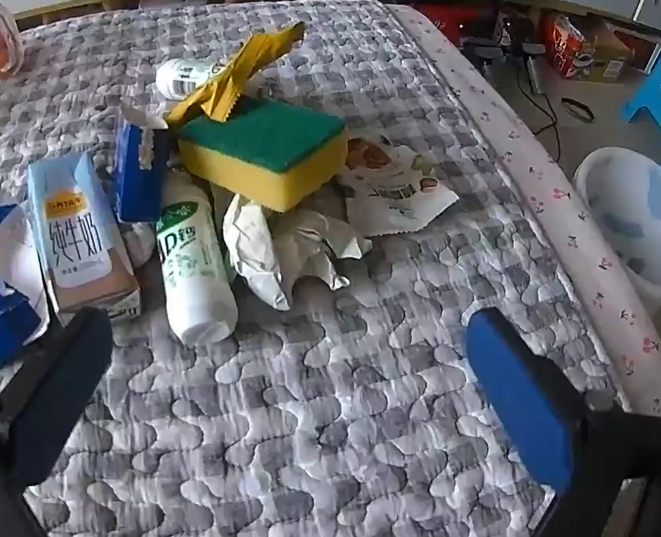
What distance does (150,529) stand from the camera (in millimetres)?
172

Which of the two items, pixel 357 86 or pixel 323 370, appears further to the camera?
pixel 357 86

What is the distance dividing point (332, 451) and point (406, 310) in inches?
3.76

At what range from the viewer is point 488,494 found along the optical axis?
0.646ft

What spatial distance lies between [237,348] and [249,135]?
11.9 cm

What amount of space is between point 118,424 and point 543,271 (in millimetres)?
288

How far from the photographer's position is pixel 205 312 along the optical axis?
0.209m

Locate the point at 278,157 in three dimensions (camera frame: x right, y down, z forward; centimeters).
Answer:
(-2.5, -5.4, 19.9)

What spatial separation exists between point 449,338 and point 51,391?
0.218 m

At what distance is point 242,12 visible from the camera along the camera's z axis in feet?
1.414

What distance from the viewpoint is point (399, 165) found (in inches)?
12.07

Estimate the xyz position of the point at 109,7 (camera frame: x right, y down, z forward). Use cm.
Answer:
(-48.8, -56.5, 71.2)

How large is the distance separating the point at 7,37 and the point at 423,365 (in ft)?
1.514

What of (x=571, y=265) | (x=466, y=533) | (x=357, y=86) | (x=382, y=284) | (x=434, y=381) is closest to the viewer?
(x=466, y=533)

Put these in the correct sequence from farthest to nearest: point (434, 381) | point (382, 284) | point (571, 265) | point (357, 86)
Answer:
point (357, 86), point (571, 265), point (382, 284), point (434, 381)

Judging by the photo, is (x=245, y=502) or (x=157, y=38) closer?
(x=245, y=502)

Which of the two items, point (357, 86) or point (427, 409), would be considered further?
point (357, 86)

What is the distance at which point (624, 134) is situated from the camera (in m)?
0.921

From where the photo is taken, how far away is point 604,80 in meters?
1.039

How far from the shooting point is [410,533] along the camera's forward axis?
0.608ft

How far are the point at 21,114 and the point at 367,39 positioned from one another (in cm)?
37.5

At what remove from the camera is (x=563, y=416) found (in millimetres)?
72

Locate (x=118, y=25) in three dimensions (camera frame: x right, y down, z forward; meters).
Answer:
(-0.251, -0.282, 0.396)
